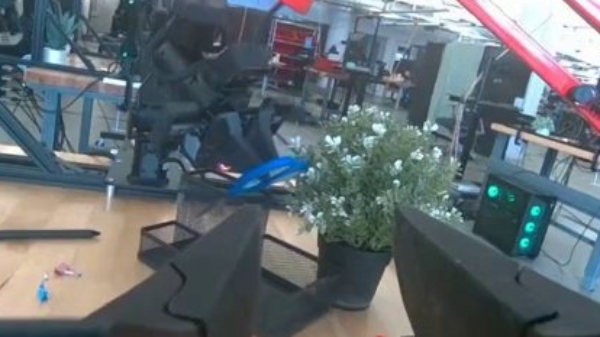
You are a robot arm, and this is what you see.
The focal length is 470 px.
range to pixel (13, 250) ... 50.7 centimetres
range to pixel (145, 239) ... 55.9 centimetres
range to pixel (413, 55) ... 438.4 centimetres
